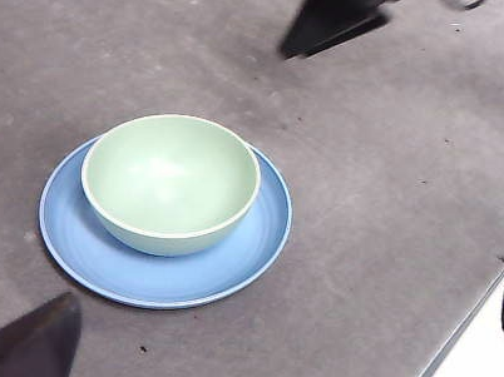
Give the straight-line distance between the green bowl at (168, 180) and the tool tip. Report lengths in mm.
405
For alignment with the blue plate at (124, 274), is a rightward move of the end effector required? True or false?
False.
How far ahead, along the approach direction, is the blue plate from the gripper fingers in mm?
280
